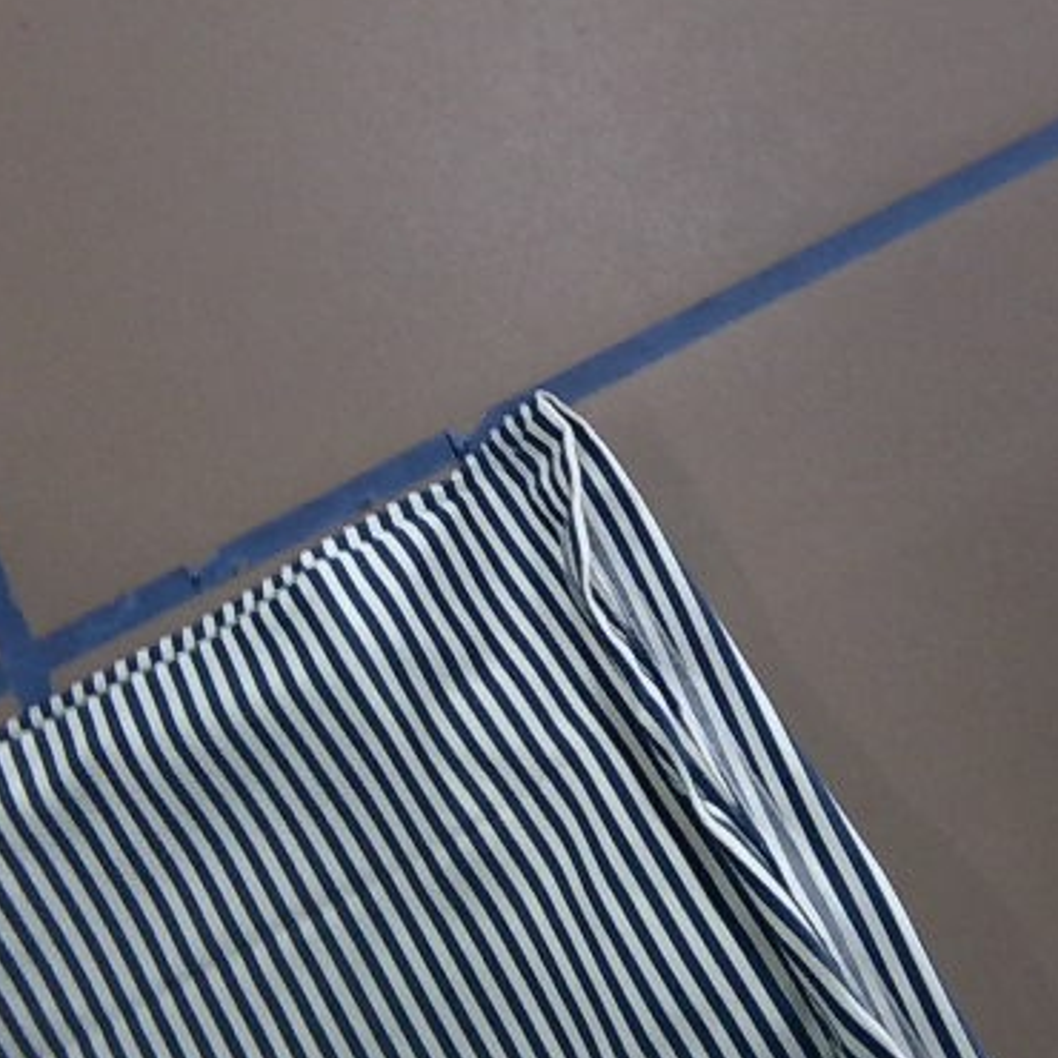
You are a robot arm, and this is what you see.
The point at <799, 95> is 0.000 m above the tabletop.
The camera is 0.316 m above the tabletop.
